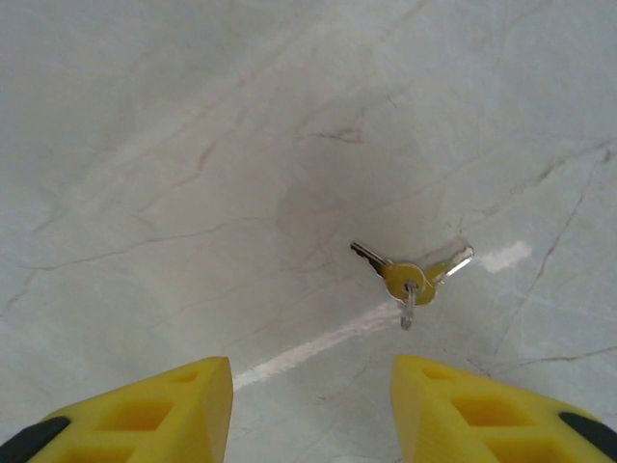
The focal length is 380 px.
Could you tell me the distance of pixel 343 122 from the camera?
12.5 cm

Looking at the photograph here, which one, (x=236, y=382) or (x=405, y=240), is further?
(x=236, y=382)

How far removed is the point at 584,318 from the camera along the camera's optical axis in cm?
12.9

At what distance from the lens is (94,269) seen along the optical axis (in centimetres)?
15.7

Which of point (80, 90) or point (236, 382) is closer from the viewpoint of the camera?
point (80, 90)

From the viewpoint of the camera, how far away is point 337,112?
12.4cm

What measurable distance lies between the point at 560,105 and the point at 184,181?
12.6cm

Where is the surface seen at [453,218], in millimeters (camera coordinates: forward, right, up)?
(127, 50, 5)

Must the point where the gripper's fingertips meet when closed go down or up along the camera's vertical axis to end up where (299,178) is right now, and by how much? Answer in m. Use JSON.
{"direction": "up", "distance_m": 0.054}

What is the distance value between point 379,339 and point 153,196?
0.101m

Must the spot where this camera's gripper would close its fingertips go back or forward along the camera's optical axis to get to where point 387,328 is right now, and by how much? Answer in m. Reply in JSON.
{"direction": "forward", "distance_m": 0.050}

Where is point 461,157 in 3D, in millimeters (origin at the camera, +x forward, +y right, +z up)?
(122, 51, 24)

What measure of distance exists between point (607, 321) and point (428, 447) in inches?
4.06

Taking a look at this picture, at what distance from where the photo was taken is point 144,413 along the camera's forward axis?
0.238 feet

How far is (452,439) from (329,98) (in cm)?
10.1

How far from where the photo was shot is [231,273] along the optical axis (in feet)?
0.481

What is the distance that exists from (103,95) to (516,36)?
5.40 inches

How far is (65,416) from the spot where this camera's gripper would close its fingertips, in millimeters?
51

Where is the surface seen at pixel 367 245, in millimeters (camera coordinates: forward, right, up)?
(135, 23, -5)

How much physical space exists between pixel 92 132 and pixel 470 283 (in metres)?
0.148

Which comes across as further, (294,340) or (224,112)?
(294,340)

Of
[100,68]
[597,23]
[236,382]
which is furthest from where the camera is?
[236,382]

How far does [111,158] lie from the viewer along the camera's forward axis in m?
0.142

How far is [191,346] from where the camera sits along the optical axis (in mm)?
159

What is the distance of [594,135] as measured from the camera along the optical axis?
0.114 m

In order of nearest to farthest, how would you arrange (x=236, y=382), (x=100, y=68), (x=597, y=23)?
(x=597, y=23), (x=100, y=68), (x=236, y=382)

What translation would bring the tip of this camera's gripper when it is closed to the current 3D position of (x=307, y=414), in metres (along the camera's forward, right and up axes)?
(0.066, 0.000, -0.041)
